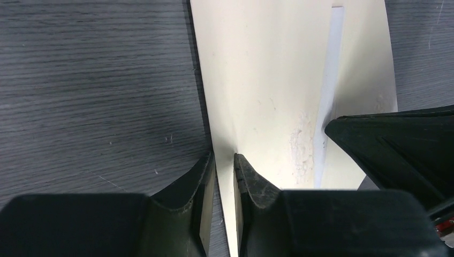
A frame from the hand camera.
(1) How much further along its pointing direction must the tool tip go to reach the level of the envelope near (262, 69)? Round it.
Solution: around 4 centimeters
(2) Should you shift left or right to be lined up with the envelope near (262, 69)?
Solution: right
